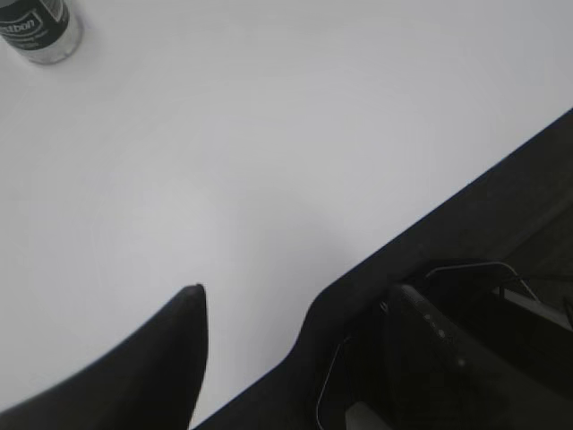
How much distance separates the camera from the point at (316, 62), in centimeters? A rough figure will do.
That's 40 cm.

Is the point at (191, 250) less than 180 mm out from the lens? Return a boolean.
false

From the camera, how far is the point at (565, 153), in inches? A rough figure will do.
Approximately 46 in.

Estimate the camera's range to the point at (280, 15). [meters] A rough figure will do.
The depth is 0.41 m.

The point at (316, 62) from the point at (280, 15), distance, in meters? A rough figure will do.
About 0.06 m.

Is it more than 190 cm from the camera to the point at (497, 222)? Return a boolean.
false

